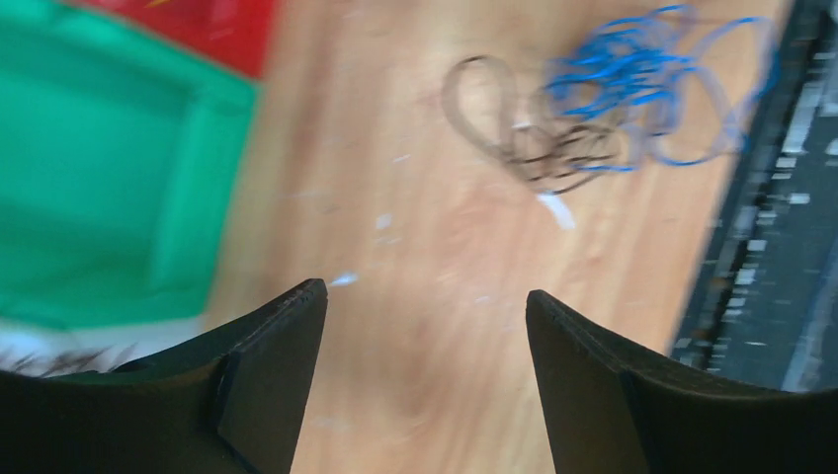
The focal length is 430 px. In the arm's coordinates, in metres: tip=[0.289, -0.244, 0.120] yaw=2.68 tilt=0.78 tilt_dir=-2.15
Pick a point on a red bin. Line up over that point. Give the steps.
Red bin: at (219, 27)
Going straight down, the gripper lands at: (405, 253)
Error right in the picture ≈ -0.092 m
Error up in the picture ≈ 0.113 m
Picture right, in the arm's axes = (cos(yaw), sin(yaw)) = (cos(2.68), sin(2.68)) = (-0.895, 0.445)
Picture up, in the arm's axes = (-sin(yaw), cos(yaw)) = (-0.445, -0.895)
Move = error right × picture right + error up × picture up = -0.092 × (-0.895, 0.445) + 0.113 × (-0.445, -0.895) = (0.032, -0.142) m
Goal = tip + move = (0.289, -0.244) + (0.032, -0.142) = (0.321, -0.386) m
Length of the move = √(0.032² + (-0.142)²) = 0.146 m
Lined up before moving (within 0.02 m)? 0.146 ≥ 0.02, so no
